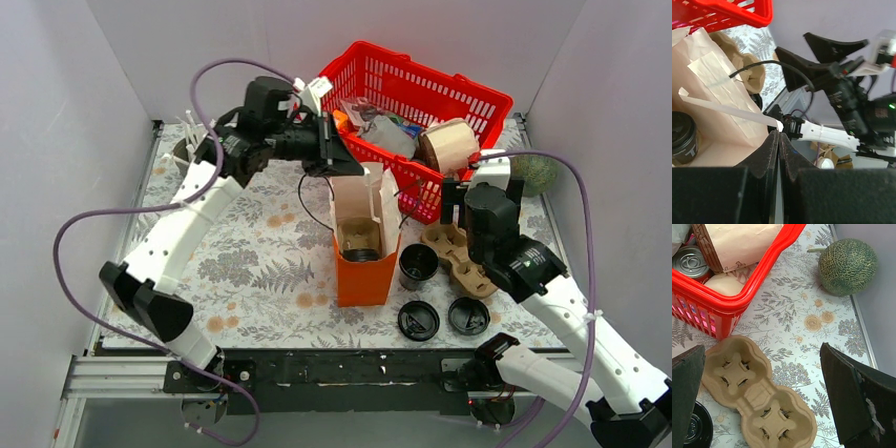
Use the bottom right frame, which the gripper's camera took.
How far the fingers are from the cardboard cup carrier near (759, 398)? 19.6 cm
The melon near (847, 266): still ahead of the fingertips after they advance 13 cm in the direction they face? yes
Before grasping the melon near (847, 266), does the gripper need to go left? no
